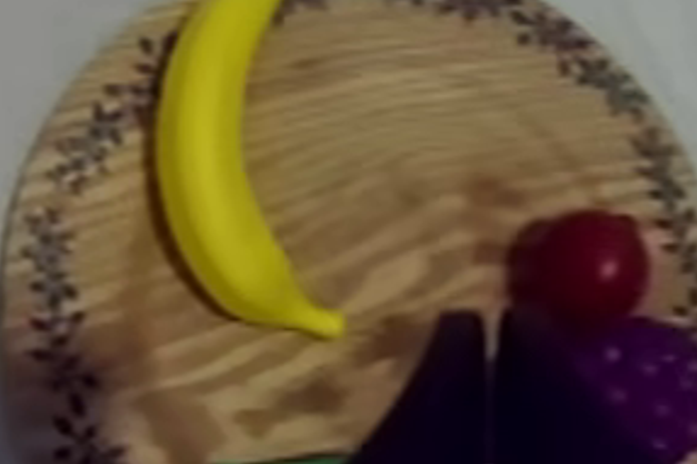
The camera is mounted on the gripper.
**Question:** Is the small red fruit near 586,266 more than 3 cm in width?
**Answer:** yes

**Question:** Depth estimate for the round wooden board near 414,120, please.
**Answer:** Close to 42.2 cm.

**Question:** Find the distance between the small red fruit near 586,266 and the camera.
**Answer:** Approximately 38.6 cm.

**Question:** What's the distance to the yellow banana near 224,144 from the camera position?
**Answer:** Around 34.5 cm.

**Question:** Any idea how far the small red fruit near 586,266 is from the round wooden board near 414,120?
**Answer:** Approximately 10.3 cm.

